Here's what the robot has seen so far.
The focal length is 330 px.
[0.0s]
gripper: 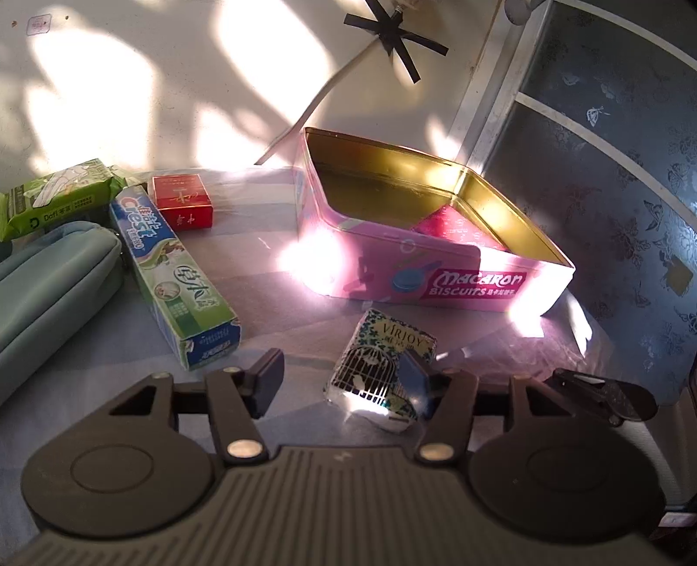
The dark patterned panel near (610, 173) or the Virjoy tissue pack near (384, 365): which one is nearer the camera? the Virjoy tissue pack
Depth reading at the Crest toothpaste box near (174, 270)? around 7.5 in
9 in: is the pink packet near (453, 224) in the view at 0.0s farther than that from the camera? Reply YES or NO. YES
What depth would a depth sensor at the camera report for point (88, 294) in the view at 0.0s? around 6.2 in
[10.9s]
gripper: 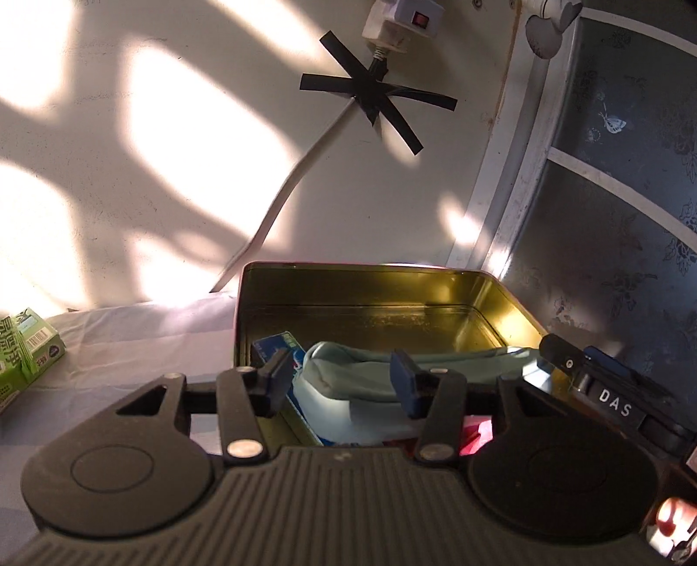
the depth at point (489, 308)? around 15.3 in
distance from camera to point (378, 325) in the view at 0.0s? around 8.0 in
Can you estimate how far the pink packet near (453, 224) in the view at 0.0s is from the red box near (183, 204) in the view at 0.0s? around 10.8 in
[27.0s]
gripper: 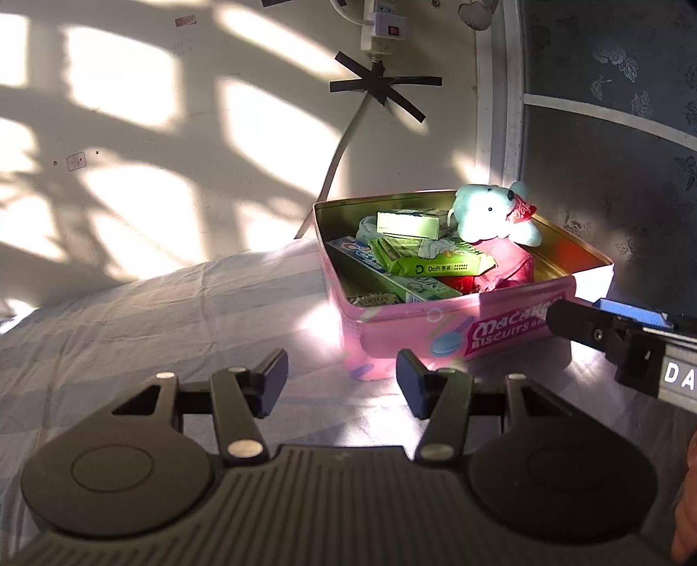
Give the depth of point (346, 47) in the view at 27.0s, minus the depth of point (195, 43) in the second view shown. 8.4 in
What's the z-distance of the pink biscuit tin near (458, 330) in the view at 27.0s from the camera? around 9.5 in
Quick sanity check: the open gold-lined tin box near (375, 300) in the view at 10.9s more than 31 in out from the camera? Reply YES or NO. NO
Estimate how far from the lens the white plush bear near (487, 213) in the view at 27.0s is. around 13.9 in
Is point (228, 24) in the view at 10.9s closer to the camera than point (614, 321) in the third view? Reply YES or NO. NO
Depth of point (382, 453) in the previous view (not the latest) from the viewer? around 2.4 in
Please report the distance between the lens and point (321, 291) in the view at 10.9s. around 14.0 in
